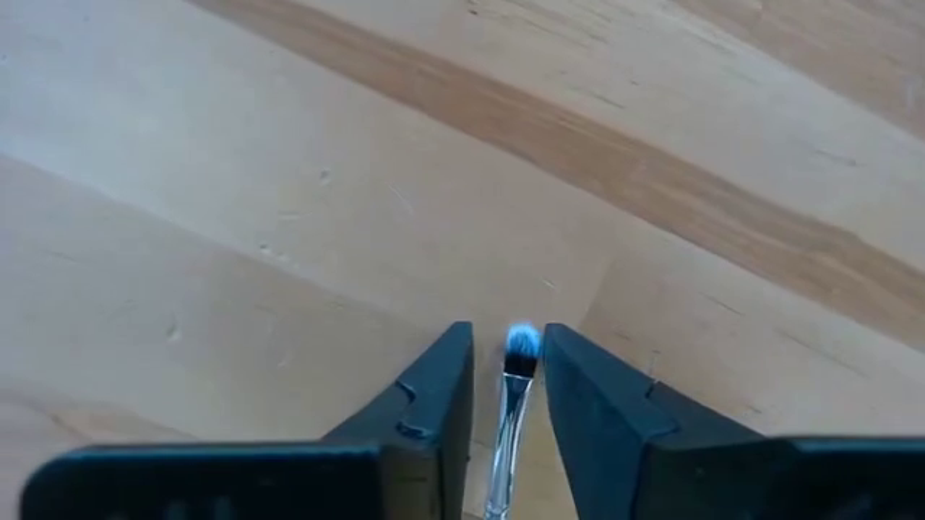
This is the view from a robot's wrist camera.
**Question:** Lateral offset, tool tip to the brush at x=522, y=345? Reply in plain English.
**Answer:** Compared with the fingertips, the brush at x=522, y=345 sits off to the side by 0.1cm to the right.

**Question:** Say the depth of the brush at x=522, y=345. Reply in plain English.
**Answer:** The depth of the brush at x=522, y=345 is 10.6cm.

